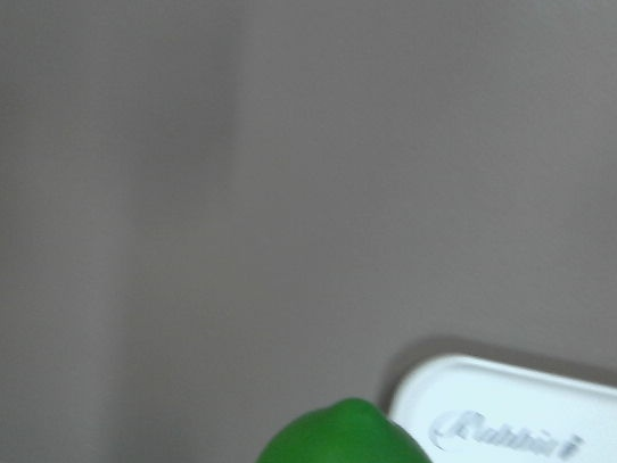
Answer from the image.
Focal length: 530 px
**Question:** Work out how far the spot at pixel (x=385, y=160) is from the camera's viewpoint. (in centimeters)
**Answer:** About 29.4 centimeters from the camera.

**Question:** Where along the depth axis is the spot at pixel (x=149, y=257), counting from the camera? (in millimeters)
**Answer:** Close to 298 millimeters.

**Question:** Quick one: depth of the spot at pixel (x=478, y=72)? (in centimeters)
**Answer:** The spot at pixel (x=478, y=72) sits about 28.9 centimeters away.

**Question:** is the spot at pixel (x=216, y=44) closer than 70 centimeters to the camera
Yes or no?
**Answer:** yes

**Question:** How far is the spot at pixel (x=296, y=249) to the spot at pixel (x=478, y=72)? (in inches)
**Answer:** Just about 5.4 inches.

